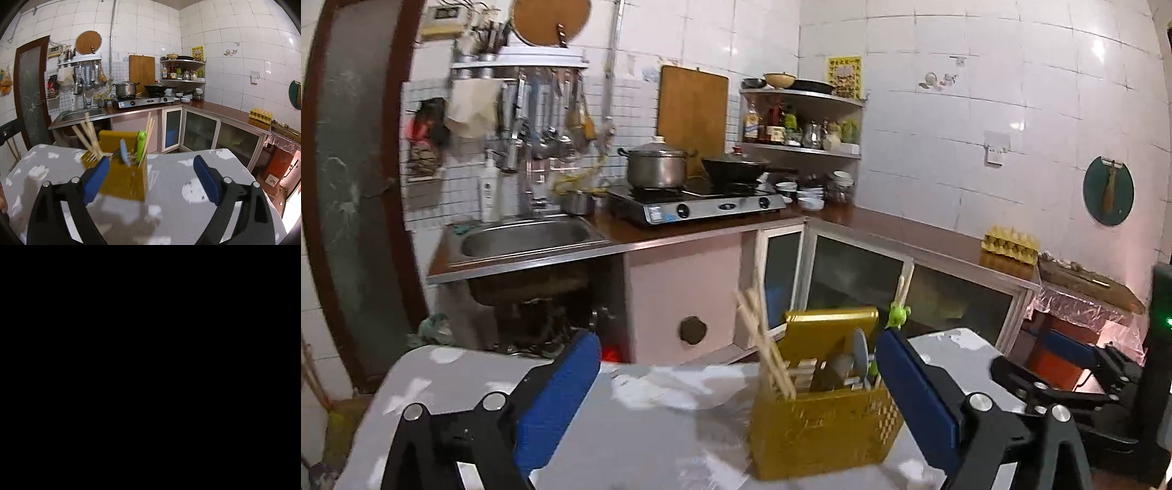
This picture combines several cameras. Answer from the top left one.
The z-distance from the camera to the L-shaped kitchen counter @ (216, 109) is 122.2 cm.
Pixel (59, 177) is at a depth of 28.6 cm.
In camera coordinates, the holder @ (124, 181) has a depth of 23.3 cm.
